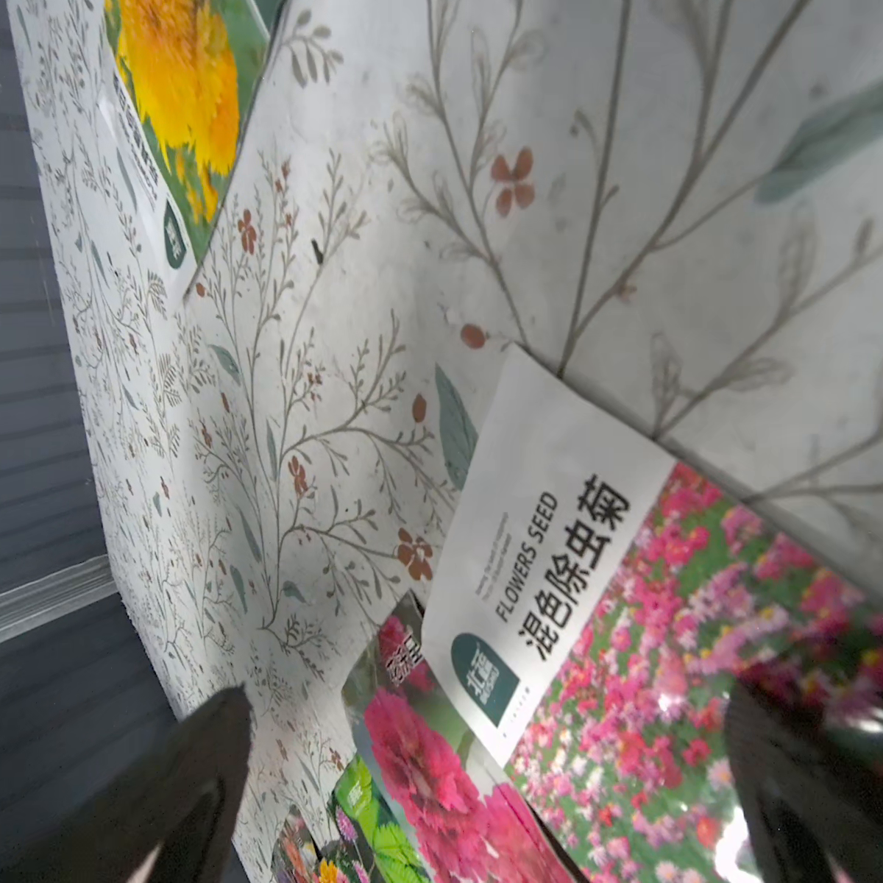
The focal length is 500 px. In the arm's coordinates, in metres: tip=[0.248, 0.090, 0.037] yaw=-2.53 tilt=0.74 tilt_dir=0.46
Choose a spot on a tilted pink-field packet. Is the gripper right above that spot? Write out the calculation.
Tilted pink-field packet: at (614, 651)
Spot straight below the gripper: (590, 625)
Offset right in the picture ~ 0.007 m
Offset up in the picture ~ -0.002 m
Picture right, in the arm's axes = (cos(yaw), sin(yaw)) = (cos(-2.53), sin(-2.53)) = (-0.819, -0.574)
Picture up, in the arm's axes = (-sin(yaw), cos(yaw)) = (0.574, -0.819)
Move = offset right * picture right + offset up * picture up = 0.007 * (-0.819, -0.574) + (-0.002) * (0.574, -0.819) = (-0.007, -0.002) m
Target = tip + move = (0.248, 0.090) + (-0.007, -0.002) = (0.241, 0.088) m
Distance to move = sqrt((-0.007)**2 + (-0.002)**2) = 0.007 m
Lined up (within 0.02 m)? 0.007 < 0.02, so yes
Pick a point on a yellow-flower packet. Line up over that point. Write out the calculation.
Yellow-flower packet: at (179, 115)
Spot straight below the gripper: (590, 625)
Offset right in the picture ~ -0.197 m
Offset up in the picture ~ 0.122 m
Picture right, in the arm's axes = (cos(yaw), sin(yaw)) = (cos(-2.53), sin(-2.53)) = (-0.819, -0.574)
Picture up, in the arm's axes = (-sin(yaw), cos(yaw)) = (0.574, -0.819)
Move = offset right * picture right + offset up * picture up = -0.197 * (-0.819, -0.574) + 0.122 * (0.574, -0.819) = (0.231, 0.013) m
Target = tip + move = (0.248, 0.090) + (0.231, 0.013) = (0.479, 0.103) m
Distance to move = sqrt(0.231**2 + 0.013**2) = 0.231 m
Lined up before moving (within 0.02 m)? 0.231 >= 0.02, so no
